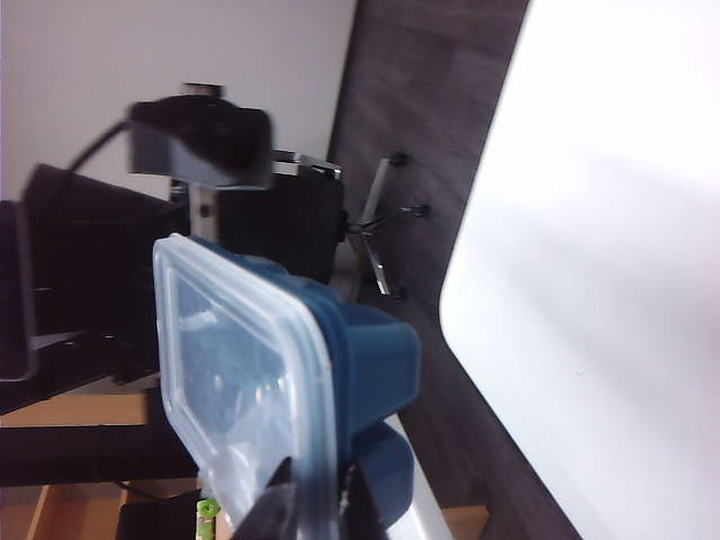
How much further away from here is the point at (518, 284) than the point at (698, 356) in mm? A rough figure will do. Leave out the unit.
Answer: 152
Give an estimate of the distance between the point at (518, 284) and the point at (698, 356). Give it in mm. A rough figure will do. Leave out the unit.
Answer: 164
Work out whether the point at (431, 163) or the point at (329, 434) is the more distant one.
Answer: point at (431, 163)
